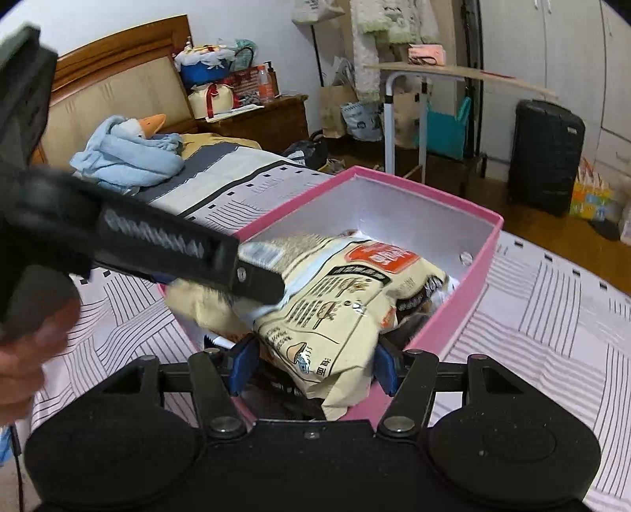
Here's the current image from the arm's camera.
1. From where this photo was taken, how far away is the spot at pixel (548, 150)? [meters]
0.932
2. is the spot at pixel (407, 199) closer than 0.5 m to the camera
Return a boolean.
True
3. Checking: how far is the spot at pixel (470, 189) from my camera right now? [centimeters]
135.8
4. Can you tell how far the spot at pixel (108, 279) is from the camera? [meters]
0.459
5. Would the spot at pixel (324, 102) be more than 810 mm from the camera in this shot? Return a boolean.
True
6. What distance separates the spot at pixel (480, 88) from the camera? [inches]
41.1
